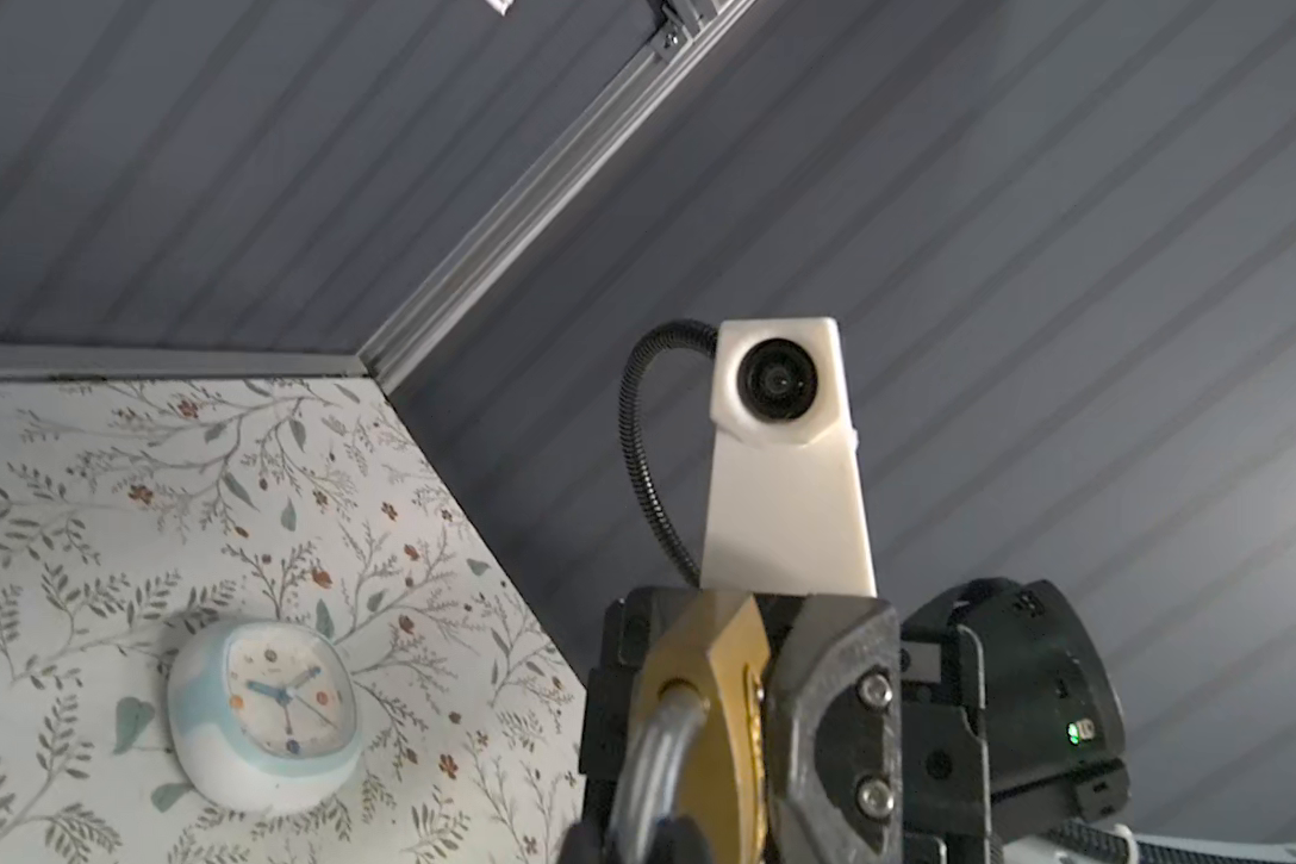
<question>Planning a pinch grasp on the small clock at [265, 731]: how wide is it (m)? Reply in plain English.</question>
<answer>The breadth of the small clock at [265, 731] is about 0.100 m.</answer>
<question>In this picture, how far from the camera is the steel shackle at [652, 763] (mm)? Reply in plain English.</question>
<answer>The steel shackle at [652, 763] appears at a camera distance of 97 mm.</answer>
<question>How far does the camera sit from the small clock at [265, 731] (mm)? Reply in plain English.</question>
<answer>The camera sees the small clock at [265, 731] at a depth of 420 mm.</answer>
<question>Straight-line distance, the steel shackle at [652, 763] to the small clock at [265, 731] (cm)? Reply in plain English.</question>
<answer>The distance separating the steel shackle at [652, 763] and the small clock at [265, 731] is roughly 39.4 cm.</answer>
